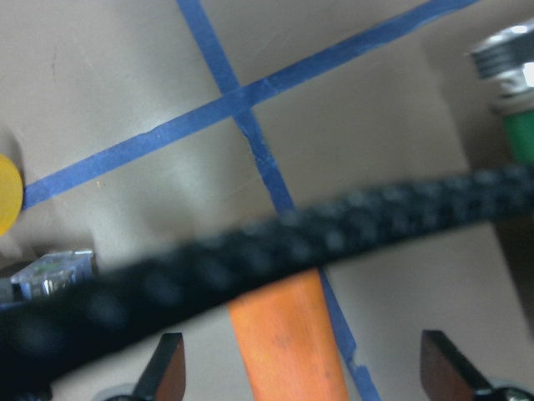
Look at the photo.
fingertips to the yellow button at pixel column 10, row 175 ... 0.152 m.
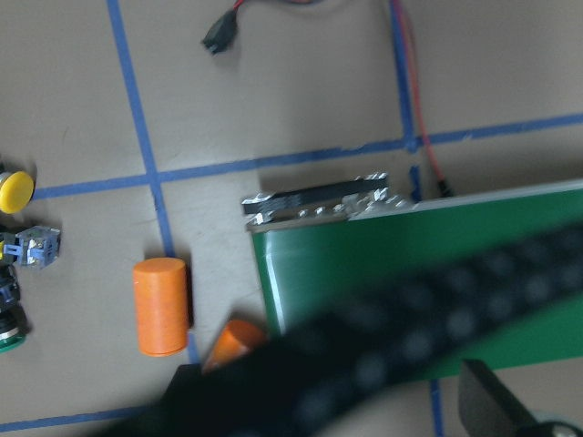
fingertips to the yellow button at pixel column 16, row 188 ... 0.344 m.
